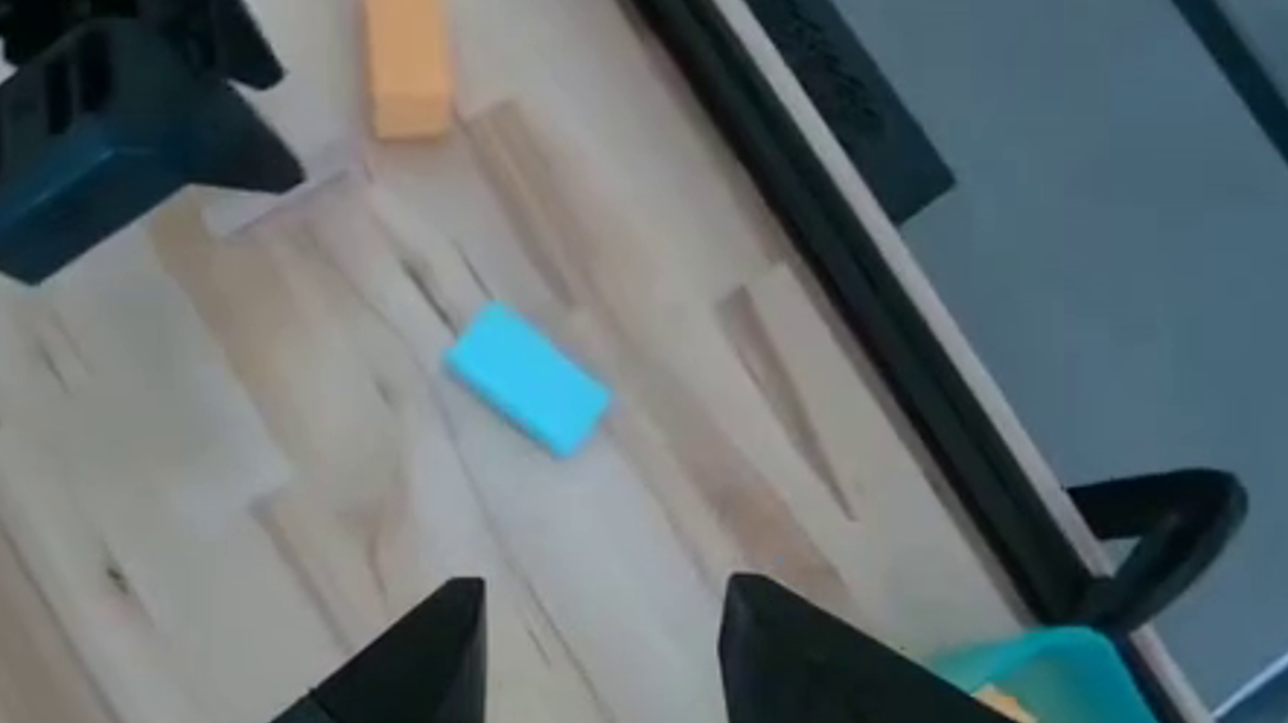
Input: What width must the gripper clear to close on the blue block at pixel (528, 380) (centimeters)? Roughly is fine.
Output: Around 4 centimeters across.
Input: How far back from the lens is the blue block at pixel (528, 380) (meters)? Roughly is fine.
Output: I'd estimate 0.36 meters.
